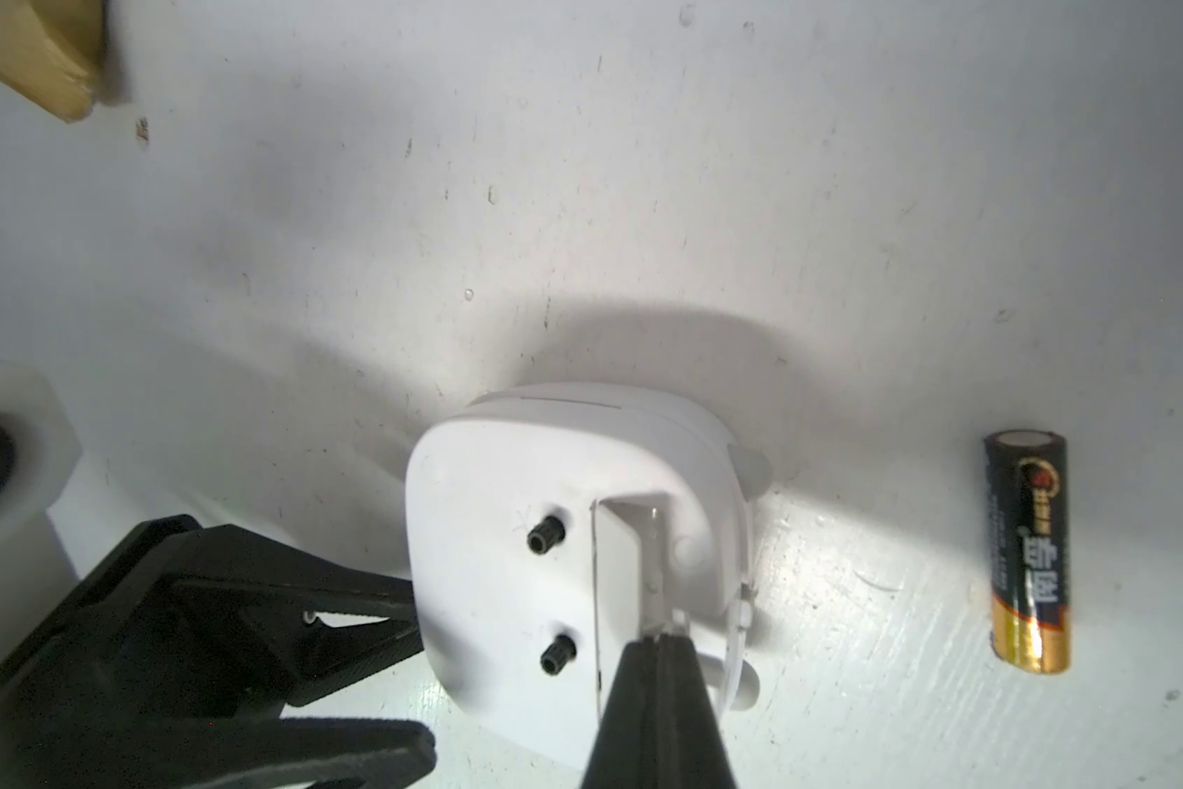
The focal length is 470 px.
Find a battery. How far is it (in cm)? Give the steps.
Pixel: (1024, 454)
Endpoints: (1025, 430), (1033, 671)
Span in the image = sqrt((1033 - 1025)^2 + (671 - 430)^2) = 241 px
Physical span ≈ 5.0 cm
Distance from the camera = focal length * physical span / span in the image = 470 * 5.0 / 241 = 9.8 cm
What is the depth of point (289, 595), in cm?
14.1
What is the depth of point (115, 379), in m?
0.243
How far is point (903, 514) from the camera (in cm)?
11.7
